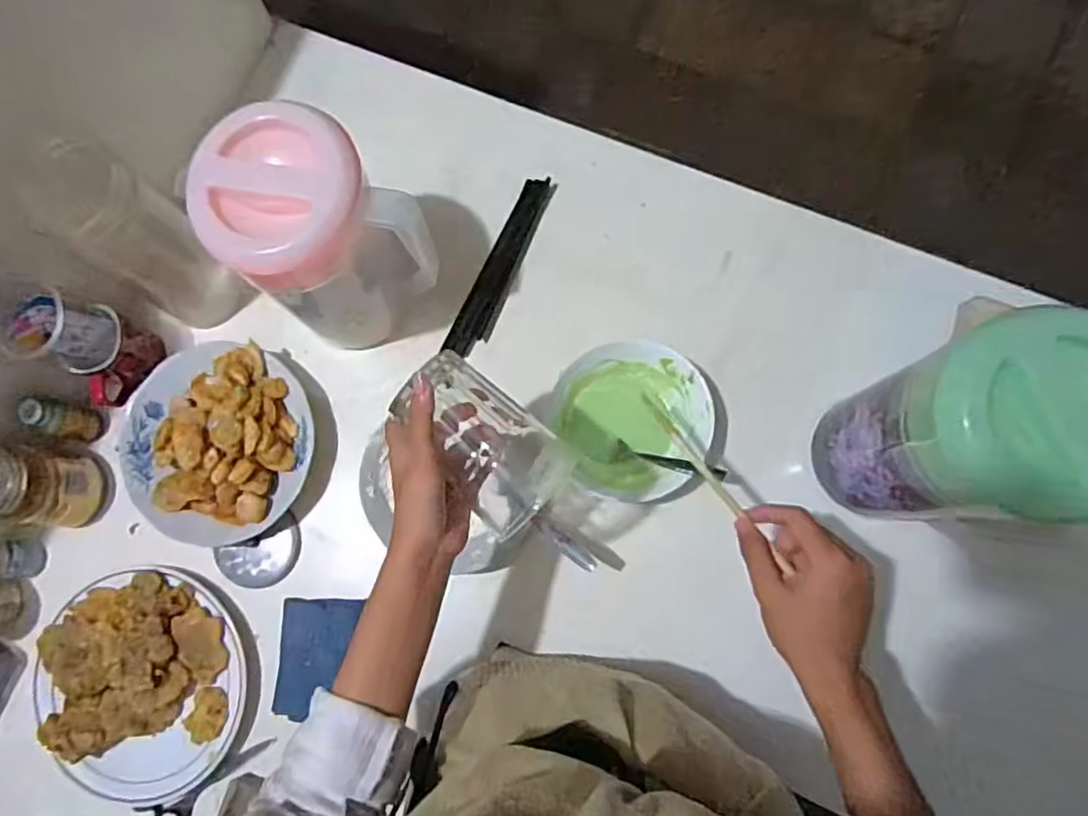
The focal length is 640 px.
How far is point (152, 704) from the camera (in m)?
0.60
